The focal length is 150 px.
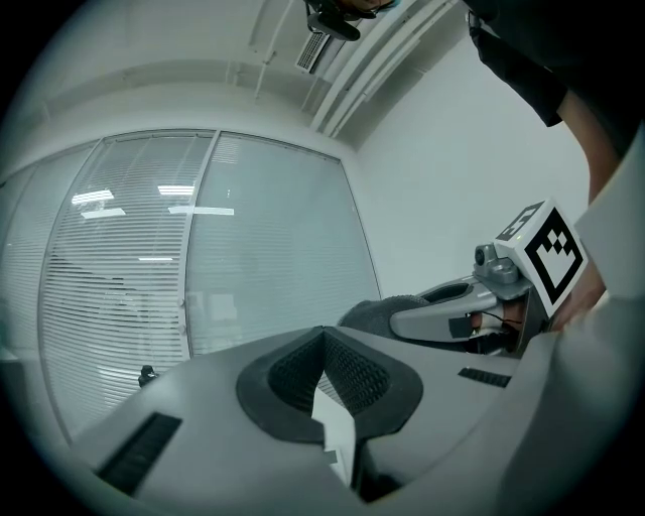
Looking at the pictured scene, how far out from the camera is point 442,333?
0.331ft

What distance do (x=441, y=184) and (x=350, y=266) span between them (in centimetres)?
83.5

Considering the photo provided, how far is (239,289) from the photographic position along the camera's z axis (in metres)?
0.63

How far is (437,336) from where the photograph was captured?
104 millimetres

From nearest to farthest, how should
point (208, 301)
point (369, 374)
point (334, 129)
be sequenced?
1. point (369, 374)
2. point (208, 301)
3. point (334, 129)

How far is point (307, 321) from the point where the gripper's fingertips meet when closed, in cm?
70.2

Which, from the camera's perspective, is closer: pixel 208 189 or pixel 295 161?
pixel 208 189

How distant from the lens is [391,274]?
1.09 metres

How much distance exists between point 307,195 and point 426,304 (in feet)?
3.39

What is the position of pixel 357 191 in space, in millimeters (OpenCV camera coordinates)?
(299, -594, 1301)

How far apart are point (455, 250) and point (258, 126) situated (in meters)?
1.79

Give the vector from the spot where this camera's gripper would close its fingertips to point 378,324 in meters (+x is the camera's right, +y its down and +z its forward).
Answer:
(0.051, 0.020, 0.044)

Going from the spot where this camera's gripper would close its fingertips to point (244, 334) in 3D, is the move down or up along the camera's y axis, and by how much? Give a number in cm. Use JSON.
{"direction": "down", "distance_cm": 28.7}

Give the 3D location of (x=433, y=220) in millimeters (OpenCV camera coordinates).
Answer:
(715, -242, 853)

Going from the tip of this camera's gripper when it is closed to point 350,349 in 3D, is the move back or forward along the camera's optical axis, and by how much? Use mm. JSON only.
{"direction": "back", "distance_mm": 34}

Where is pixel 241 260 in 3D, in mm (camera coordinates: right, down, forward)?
(-401, 17, 679)

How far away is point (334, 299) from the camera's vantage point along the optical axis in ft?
2.83

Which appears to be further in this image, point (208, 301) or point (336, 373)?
point (208, 301)

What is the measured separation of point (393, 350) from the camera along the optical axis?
68mm

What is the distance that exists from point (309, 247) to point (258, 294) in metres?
0.39

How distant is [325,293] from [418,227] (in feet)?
2.54

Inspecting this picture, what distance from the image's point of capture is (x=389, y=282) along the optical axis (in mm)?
1096

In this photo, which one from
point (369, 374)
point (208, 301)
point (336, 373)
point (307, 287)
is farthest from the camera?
point (307, 287)

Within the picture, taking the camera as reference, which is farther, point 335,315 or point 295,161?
point 295,161

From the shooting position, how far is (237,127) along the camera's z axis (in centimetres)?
92.4

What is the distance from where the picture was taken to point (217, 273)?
1.985ft

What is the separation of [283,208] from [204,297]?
64.9 cm
